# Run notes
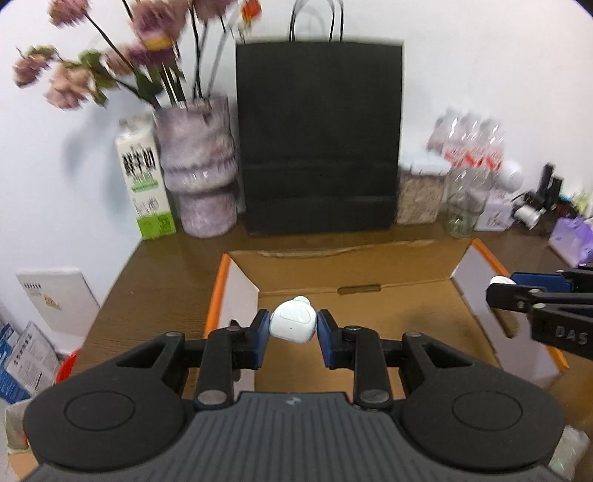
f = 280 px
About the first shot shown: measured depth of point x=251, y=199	45.3 cm
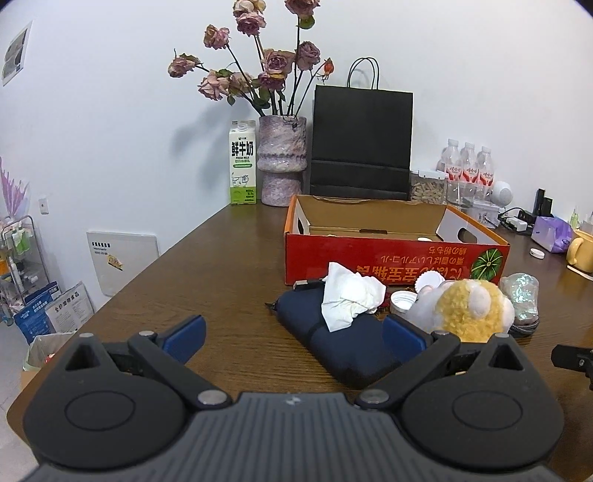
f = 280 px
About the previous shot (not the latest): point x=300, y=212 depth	46.7 cm
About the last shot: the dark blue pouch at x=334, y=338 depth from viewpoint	22.7 cm
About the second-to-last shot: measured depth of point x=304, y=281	33.4 cm
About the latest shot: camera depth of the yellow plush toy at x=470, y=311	15.9 cm
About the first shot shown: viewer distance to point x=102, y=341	29.0 cm
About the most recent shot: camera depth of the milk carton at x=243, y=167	72.5 cm
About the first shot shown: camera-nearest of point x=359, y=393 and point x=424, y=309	point x=359, y=393
